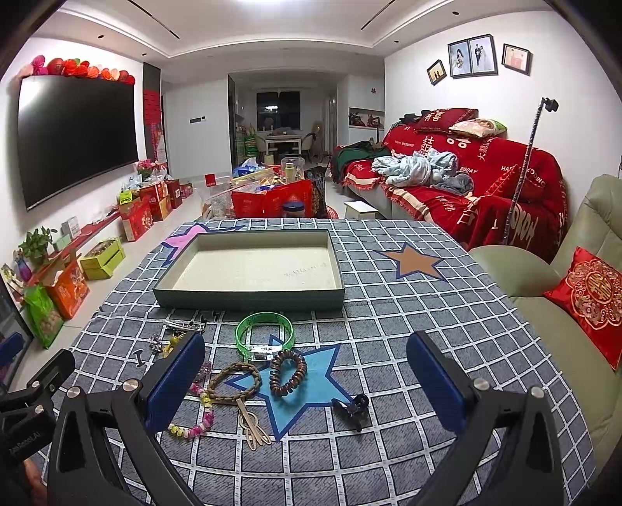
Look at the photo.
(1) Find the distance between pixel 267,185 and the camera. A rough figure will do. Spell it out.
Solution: One thousand two hundred one millimetres
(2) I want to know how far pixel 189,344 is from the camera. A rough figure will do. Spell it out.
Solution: Ninety-six millimetres
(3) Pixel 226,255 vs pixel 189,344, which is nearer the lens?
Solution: Pixel 189,344
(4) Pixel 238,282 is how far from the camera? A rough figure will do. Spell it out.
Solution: Three hundred ninety-one millimetres
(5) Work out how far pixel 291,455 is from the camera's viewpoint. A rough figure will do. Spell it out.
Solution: One hundred sixty-four millimetres
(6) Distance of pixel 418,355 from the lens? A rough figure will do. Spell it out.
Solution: Ninety-four millimetres
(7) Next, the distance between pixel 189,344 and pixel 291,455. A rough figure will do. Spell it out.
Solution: One hundred fifty-six millimetres
